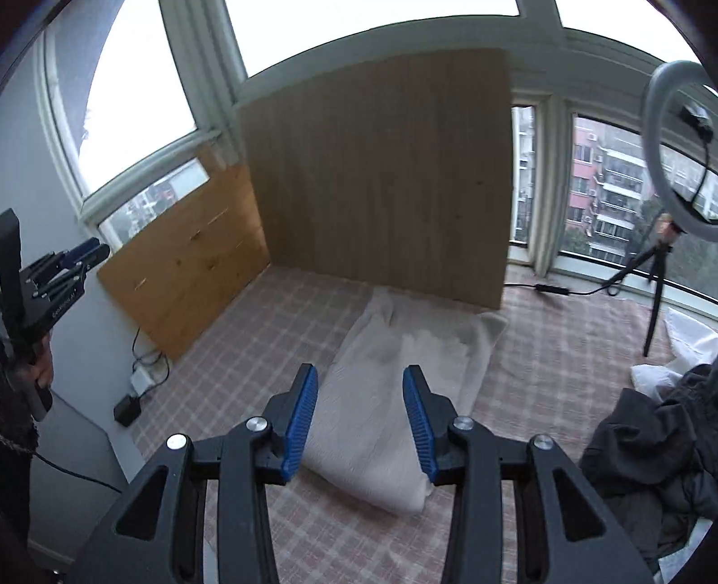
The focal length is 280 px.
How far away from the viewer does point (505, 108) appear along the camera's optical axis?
0.26 m

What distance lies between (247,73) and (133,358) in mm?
680

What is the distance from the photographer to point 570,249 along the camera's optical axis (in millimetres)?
427

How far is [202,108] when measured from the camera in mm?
484

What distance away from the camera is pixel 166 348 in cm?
47.5

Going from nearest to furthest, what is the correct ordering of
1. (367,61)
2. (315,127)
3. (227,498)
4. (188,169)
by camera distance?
(227,498), (367,61), (315,127), (188,169)

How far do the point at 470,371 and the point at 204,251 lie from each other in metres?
0.56

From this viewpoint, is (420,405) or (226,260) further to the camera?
(226,260)

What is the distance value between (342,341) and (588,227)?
510 mm

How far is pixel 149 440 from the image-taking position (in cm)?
34.4

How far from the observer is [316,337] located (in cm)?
45.2

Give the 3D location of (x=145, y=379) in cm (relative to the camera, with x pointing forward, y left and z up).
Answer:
(42.2, 43.8, -17.7)

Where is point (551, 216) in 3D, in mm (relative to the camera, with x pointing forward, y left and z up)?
(375, -327, 131)

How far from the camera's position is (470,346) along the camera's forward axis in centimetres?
37.1

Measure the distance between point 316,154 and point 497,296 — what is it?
391 mm

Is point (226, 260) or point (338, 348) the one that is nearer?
point (338, 348)

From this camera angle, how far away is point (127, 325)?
421 millimetres

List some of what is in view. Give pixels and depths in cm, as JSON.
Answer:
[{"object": "long rectangle", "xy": [390, 396], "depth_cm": 34.5}, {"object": "tall dull-brown wooden board", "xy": [381, 179], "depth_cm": 41.2}]
